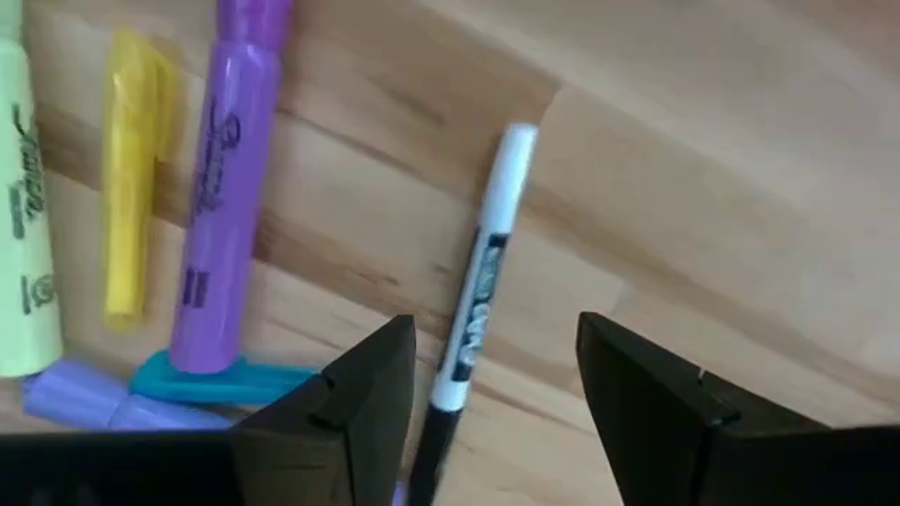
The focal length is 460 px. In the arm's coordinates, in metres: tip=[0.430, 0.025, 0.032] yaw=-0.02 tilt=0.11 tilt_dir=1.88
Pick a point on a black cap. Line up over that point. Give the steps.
Black cap: at (435, 449)
Where the gripper would land: (495, 285)
Offset right in the image ≈ -0.020 m
Offset up in the image ≈ -0.059 m
Image right, in the arm's axes = (cos(yaw), sin(yaw)) = (cos(-0.02), sin(-0.02)) = (1.000, -0.020)
Image up, in the arm's axes = (-sin(yaw), cos(yaw)) = (0.020, 1.000)
Move = offset right × image right + offset up × image up = -0.020 × (1.000, -0.020) + (-0.059) × (0.020, 1.000) = (-0.021, -0.059) m
Goal = tip + move = (0.430, 0.025) + (-0.021, -0.059) = (0.409, -0.034) m
Length of the move = √((-0.021)² + (-0.059)²) = 0.063 m
Lined up before moving (within 0.02 m)? 0.063 ≥ 0.02, so no
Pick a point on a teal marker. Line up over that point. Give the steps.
Teal marker: at (213, 378)
Where the gripper would land: (495, 285)
Offset right in the image ≈ -0.090 m
Offset up in the image ≈ -0.030 m
Image right, in the arm's axes = (cos(yaw), sin(yaw)) = (cos(-0.02), sin(-0.02)) = (1.000, -0.020)
Image up, in the arm's axes = (-sin(yaw), cos(yaw)) = (0.020, 1.000)
Move = offset right × image right + offset up × image up = -0.090 × (1.000, -0.020) + (-0.030) × (0.020, 1.000) = (-0.091, -0.028) m
Goal = tip + move = (0.430, 0.025) + (-0.091, -0.028) = (0.339, -0.003) m
Length of the move = √((-0.091)² + (-0.028)²) = 0.095 m
Lined up before moving (within 0.02 m)? 0.095 ≥ 0.02, so no
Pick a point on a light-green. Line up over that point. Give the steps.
Light-green: at (21, 211)
Where the gripper would land: (495, 285)
Offset right in the image ≈ -0.133 m
Offset up in the image ≈ 0.024 m
Image right, in the arm's axes = (cos(yaw), sin(yaw)) = (cos(-0.02), sin(-0.02)) = (1.000, -0.020)
Image up, in the arm's axes = (-sin(yaw), cos(yaw)) = (0.020, 1.000)
Move = offset right × image right + offset up × image up = -0.133 × (1.000, -0.020) + 0.024 × (0.020, 1.000) = (-0.133, 0.027) m
Goal = tip + move = (0.430, 0.025) + (-0.133, 0.027) = (0.297, 0.052) m
Length of the move = √((-0.133)² + 0.027²) = 0.136 m
Lined up before moving (within 0.02 m)? 0.136 ≥ 0.02, so no
